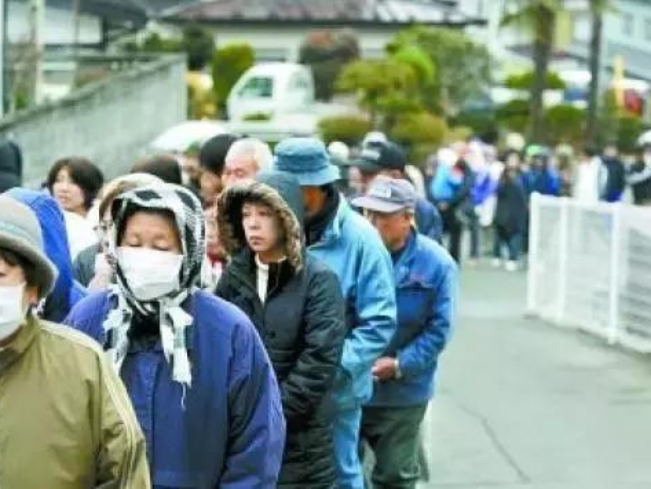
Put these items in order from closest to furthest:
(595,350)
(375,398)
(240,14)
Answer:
1. (375,398)
2. (595,350)
3. (240,14)

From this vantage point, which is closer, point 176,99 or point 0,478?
point 0,478

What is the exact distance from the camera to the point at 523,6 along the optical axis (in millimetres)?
48862

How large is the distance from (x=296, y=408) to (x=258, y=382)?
1731mm

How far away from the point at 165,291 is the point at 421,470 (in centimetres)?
590

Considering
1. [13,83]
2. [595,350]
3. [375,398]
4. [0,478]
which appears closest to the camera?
[0,478]

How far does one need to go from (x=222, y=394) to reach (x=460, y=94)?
44.6m

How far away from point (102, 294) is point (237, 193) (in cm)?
147

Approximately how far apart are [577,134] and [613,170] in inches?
678

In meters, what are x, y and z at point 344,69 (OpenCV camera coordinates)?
(0.46, -4.16, 49.84)

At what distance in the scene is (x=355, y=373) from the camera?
26.4 feet

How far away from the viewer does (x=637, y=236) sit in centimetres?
1738

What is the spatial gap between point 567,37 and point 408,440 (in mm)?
40893

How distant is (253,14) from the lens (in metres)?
60.6

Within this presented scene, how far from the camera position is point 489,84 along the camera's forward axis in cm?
5140

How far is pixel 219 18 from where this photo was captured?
60.3 metres

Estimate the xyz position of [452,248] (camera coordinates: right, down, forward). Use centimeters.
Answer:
(161, 5, 2662)

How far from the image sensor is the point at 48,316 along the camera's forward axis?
6.46 meters

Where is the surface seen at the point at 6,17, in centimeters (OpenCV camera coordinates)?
(-471, -335, 3101)

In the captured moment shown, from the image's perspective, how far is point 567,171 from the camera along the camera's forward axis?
3262cm

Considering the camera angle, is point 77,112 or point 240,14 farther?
point 240,14

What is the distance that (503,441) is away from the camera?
13.0 meters

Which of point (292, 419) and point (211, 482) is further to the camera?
point (292, 419)
